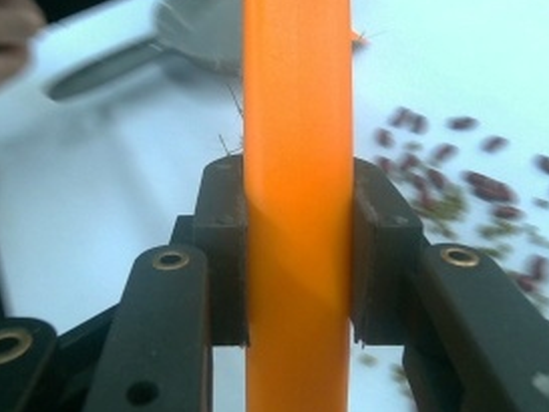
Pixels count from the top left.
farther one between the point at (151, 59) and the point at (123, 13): the point at (123, 13)
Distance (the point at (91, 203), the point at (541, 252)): 287 mm
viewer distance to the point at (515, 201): 269 mm
